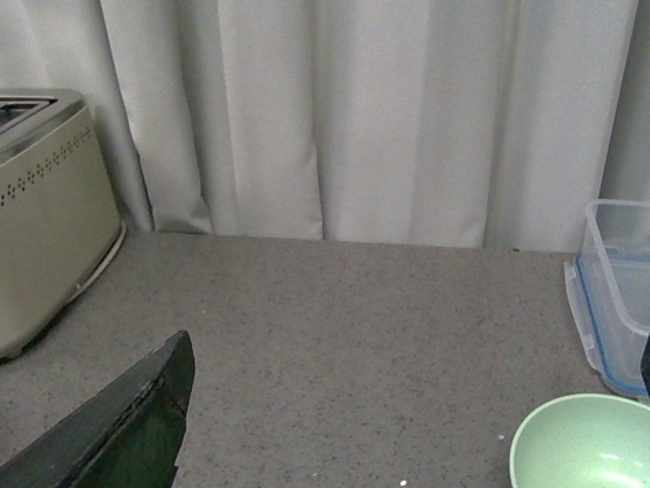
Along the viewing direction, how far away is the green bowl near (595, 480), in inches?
~14.6 inches
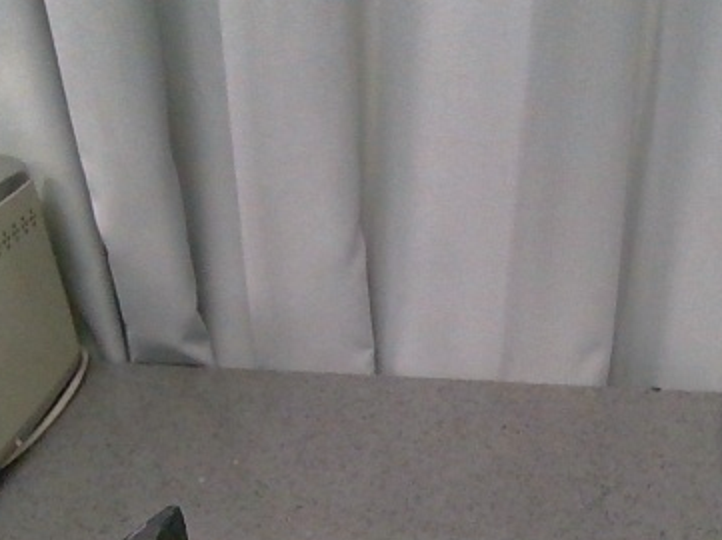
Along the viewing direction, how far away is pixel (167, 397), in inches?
~25.6 inches
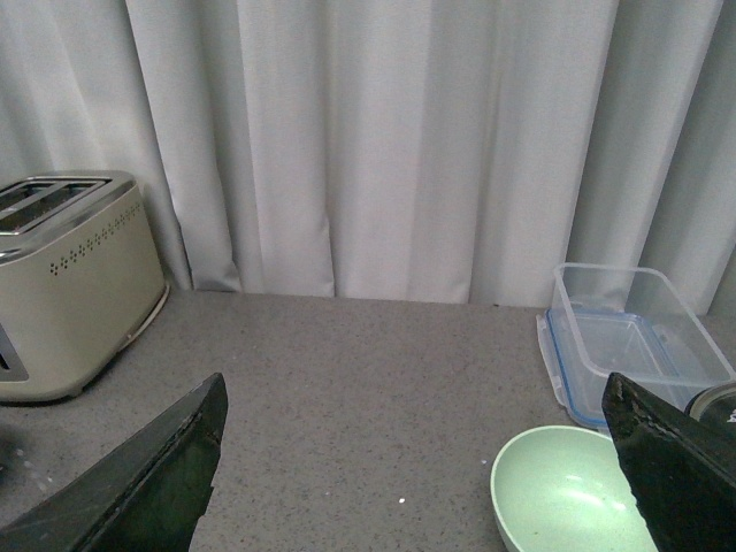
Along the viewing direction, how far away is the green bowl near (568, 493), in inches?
~14.9 inches
